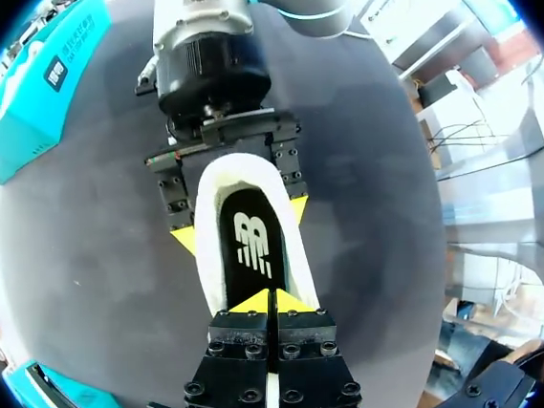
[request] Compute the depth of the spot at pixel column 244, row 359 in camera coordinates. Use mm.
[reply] 60 millimeters
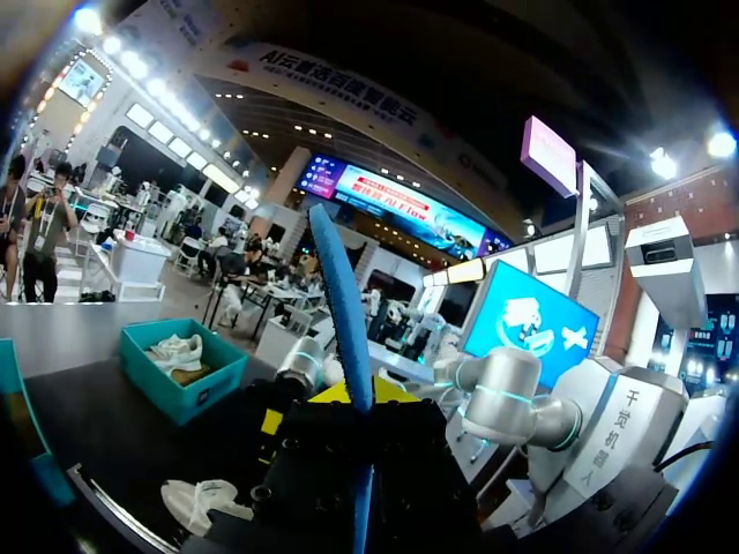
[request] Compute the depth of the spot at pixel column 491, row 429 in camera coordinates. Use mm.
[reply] 328 millimeters
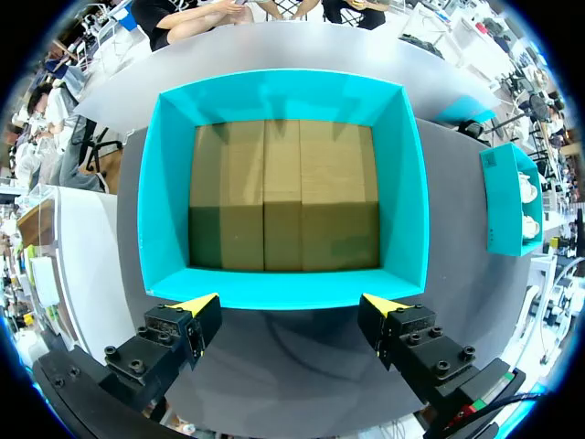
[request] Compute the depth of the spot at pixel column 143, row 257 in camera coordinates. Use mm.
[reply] 195 millimeters
